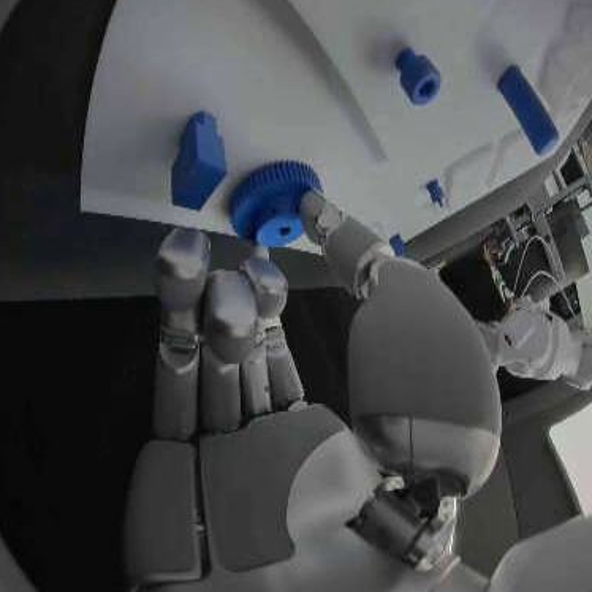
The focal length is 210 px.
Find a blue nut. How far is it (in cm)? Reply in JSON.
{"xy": [420, 76], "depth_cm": 5.0}
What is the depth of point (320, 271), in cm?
34.4
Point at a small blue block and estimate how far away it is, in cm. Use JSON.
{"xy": [198, 160], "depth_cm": 5.7}
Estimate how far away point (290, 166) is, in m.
0.107
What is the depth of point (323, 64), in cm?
6.5
